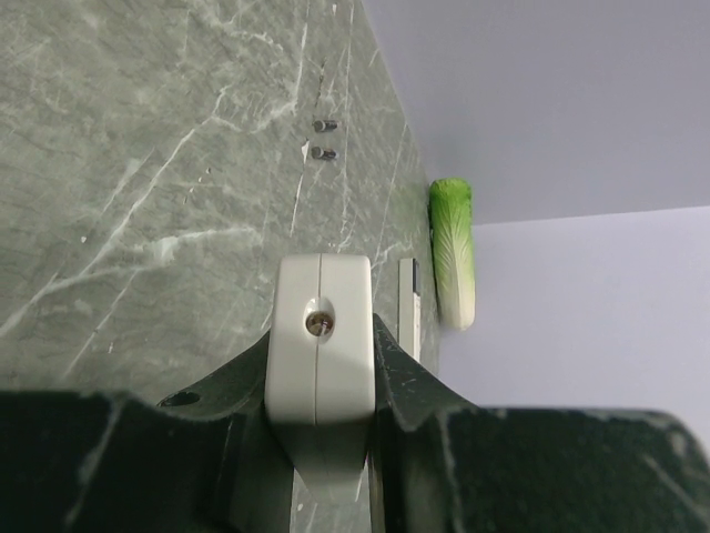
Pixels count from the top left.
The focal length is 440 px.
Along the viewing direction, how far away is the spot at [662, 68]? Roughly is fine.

62 cm

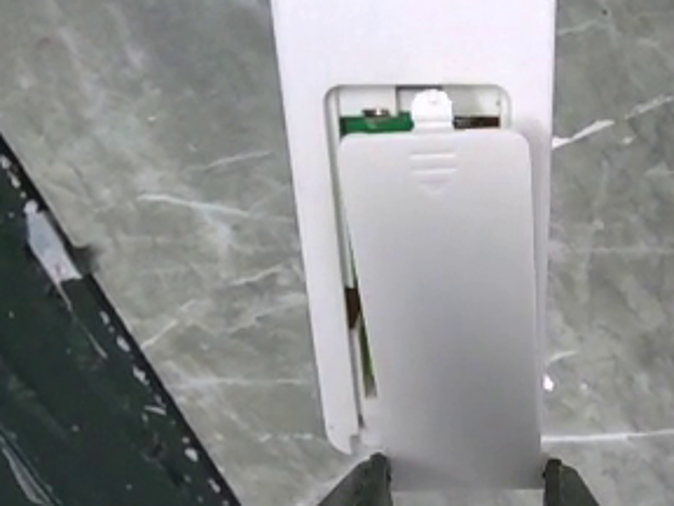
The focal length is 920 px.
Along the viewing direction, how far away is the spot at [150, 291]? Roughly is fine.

35 cm

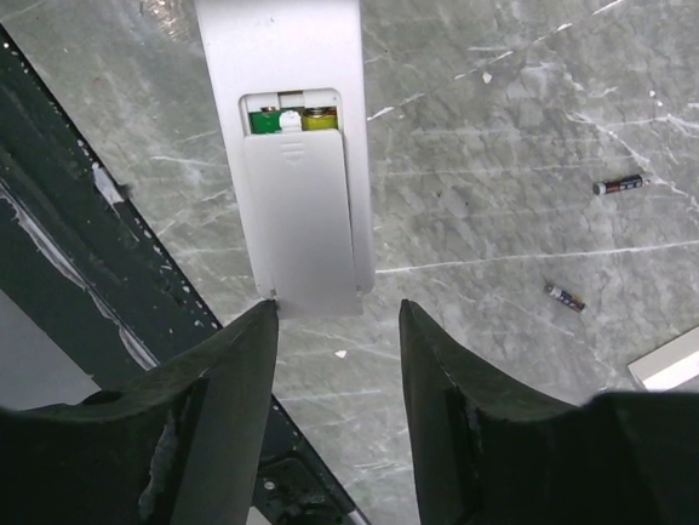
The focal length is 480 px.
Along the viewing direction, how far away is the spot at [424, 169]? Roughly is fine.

34 cm

